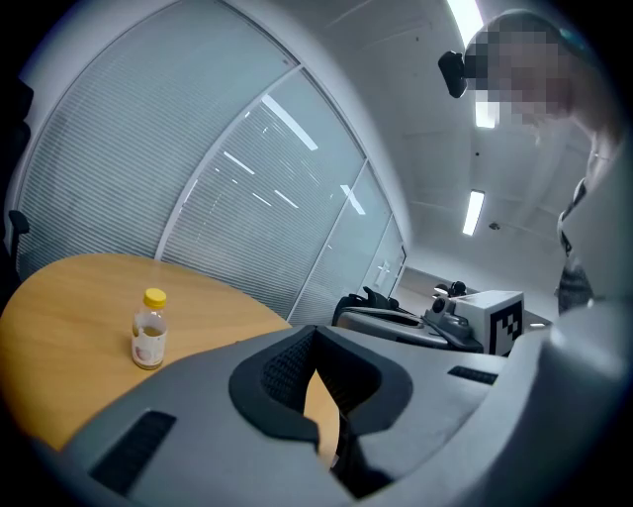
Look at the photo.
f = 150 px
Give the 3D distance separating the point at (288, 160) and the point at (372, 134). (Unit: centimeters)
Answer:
~132.0 centimeters
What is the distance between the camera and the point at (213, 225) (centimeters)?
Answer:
~76.6 centimeters
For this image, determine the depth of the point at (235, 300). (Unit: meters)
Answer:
~0.713 meters
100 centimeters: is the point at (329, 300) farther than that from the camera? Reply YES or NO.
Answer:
YES
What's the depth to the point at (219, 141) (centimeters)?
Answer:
~62.6 centimeters
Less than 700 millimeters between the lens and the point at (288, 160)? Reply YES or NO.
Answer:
NO
